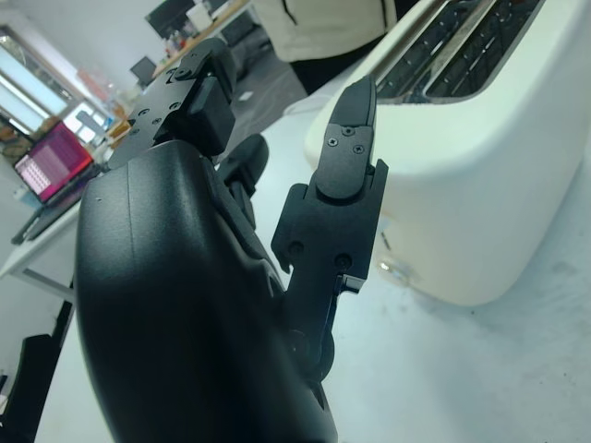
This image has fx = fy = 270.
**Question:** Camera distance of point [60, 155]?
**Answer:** 41.9 in.

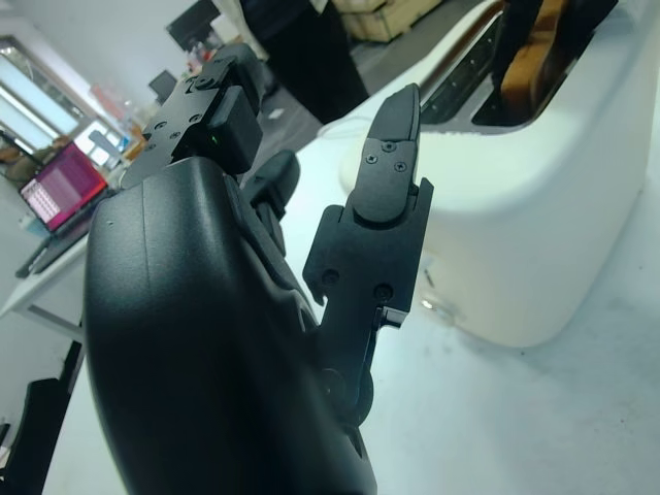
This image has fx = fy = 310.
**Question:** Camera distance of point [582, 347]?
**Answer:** 8.0 in.

